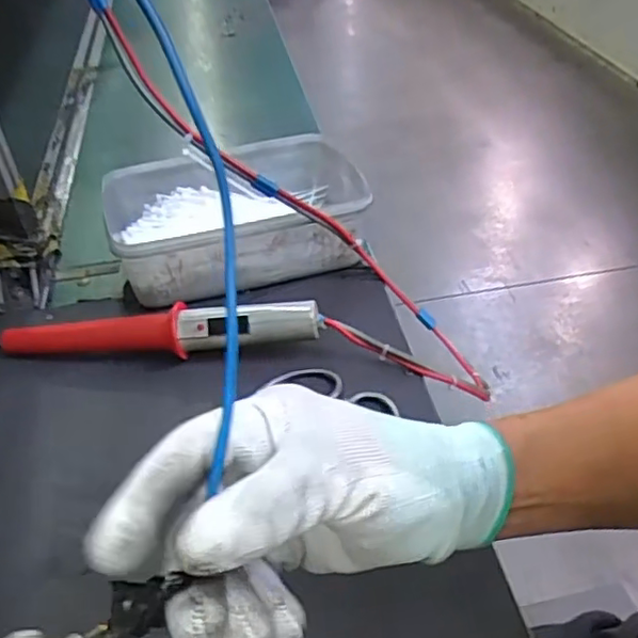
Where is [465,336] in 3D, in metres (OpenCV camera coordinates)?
(0.364, 0.046, 1.647)

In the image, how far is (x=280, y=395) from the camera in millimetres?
265

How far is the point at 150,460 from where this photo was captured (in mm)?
229

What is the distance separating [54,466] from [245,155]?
35.1cm

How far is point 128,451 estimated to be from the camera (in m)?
0.45

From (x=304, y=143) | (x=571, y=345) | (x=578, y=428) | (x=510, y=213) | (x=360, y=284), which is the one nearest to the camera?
(x=578, y=428)

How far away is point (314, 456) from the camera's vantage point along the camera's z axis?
0.784ft

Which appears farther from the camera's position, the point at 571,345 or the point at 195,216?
the point at 571,345

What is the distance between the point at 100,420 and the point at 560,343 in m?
1.35

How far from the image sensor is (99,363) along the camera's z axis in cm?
52.1

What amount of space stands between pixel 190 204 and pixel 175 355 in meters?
0.18

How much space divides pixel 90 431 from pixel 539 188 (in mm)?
2069

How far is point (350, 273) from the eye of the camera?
598 millimetres

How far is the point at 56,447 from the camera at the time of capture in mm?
455

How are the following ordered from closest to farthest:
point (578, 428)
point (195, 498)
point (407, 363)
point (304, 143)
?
point (195, 498)
point (578, 428)
point (407, 363)
point (304, 143)

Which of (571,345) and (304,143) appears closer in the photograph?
(304,143)

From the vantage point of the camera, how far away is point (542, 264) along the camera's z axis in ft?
6.24

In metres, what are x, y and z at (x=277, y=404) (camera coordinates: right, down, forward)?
(-0.016, 0.034, 0.259)

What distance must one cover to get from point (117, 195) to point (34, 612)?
1.273 feet

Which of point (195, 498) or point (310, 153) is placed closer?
point (195, 498)

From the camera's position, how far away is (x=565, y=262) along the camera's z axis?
6.238ft

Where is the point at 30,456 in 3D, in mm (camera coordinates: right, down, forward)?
(-203, 96, 452)

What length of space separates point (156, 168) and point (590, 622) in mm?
525
